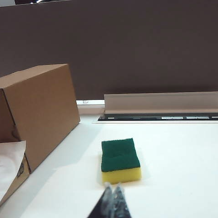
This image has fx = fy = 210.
tcp to the box at 35,109 along the approach axis, how far
(in inches) Number only.
11.4
How far does the hand have to reach forward to get level with the sponge at 120,160 in inches? Number only.
8.4
Before grasping the box at 35,109, should you move the gripper right? True or false?
false
